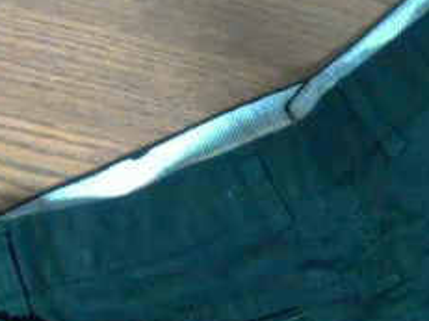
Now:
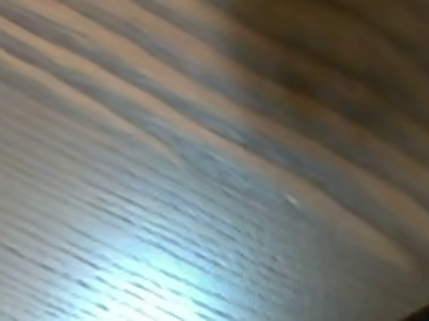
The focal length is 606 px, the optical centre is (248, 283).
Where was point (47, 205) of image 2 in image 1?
out of view
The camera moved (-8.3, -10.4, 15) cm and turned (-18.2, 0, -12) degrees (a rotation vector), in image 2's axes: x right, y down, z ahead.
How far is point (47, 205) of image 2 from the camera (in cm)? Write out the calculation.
Match in image 1: out of view, so can't triangulate
Depth: about 17.7 cm
